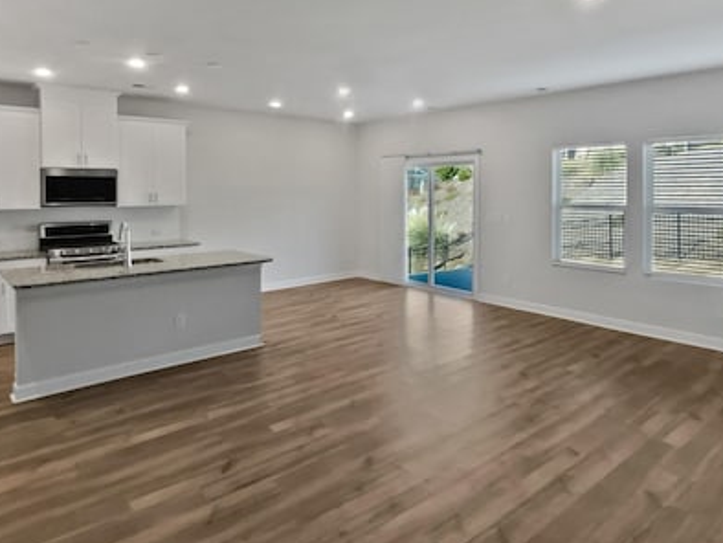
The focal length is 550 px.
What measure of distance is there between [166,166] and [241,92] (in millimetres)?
1379

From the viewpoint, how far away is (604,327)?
6211 mm

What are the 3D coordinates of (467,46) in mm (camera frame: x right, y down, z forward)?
(901, -1885, 4603)

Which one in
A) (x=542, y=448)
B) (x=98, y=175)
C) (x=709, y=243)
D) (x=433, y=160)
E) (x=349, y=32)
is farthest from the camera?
(x=433, y=160)

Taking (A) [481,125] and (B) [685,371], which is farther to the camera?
(A) [481,125]

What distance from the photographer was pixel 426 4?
3614mm

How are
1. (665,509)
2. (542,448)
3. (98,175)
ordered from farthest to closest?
(98,175) > (542,448) > (665,509)

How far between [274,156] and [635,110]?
207 inches

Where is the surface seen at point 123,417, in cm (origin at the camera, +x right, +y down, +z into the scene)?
(-165, 103, 393)

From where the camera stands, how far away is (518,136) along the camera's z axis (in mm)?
7144

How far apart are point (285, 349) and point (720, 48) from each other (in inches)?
187

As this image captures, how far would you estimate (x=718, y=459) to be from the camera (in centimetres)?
305

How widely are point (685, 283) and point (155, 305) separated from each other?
17.3 feet

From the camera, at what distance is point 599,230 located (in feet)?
20.8

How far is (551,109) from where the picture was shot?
6.71 meters

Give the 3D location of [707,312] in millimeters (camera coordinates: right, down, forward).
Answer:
(3563, 425, 5370)

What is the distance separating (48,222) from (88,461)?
14.0 ft

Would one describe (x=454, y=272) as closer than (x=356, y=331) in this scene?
No

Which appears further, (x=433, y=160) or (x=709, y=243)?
(x=433, y=160)

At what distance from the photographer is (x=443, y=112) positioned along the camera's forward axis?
323 inches

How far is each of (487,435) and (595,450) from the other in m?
0.66

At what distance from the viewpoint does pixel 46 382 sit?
4435 millimetres

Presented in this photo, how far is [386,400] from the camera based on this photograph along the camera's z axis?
4.09 m
